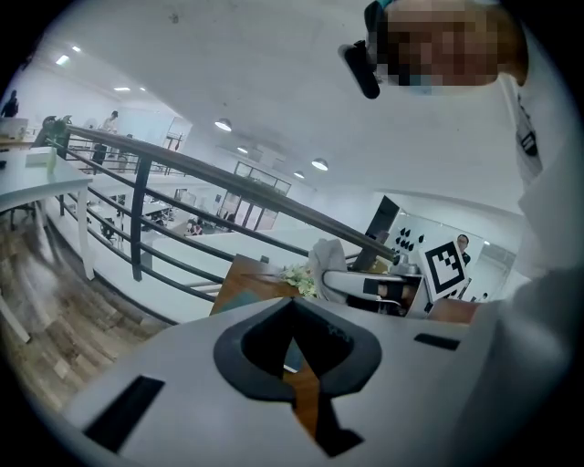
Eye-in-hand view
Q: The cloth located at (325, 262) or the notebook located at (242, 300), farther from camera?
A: notebook
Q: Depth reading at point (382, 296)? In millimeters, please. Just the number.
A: 143
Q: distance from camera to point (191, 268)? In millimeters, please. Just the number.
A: 683
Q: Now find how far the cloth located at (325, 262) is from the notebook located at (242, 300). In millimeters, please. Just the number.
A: 267
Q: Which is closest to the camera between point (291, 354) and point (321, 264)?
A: point (321, 264)
